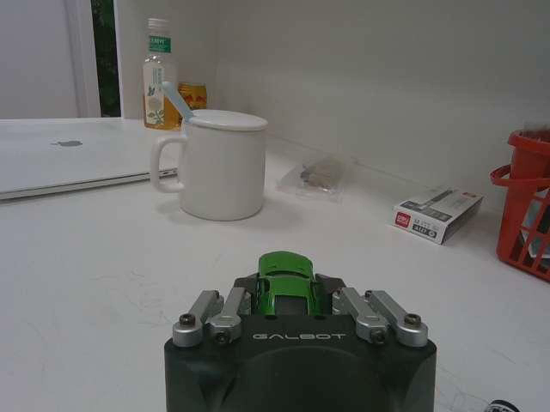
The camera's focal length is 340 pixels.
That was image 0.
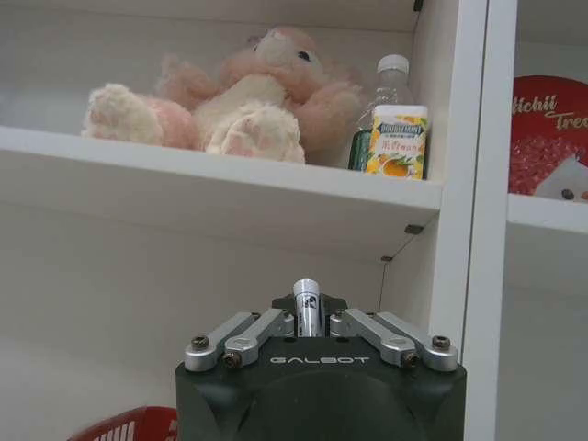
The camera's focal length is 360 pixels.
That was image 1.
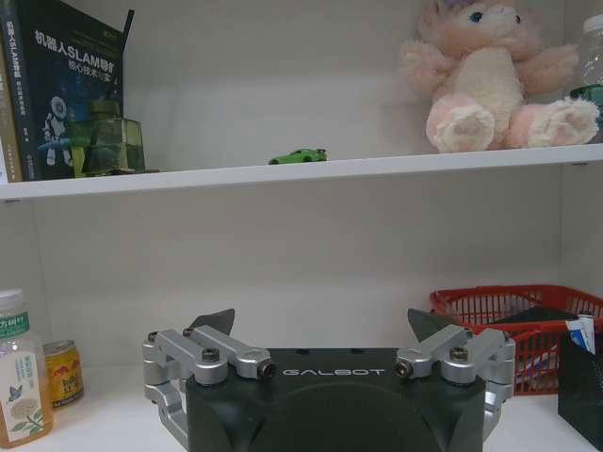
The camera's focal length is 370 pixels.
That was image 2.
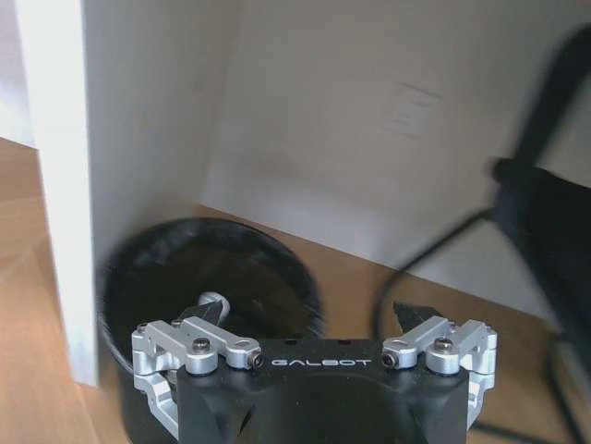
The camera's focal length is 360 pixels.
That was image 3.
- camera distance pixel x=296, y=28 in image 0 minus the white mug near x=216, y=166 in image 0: 33 centimeters.
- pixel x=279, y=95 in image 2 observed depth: 65 centimeters.
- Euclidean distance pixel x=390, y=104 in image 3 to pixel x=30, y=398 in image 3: 75 centimeters.
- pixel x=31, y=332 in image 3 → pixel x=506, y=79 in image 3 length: 91 centimeters.
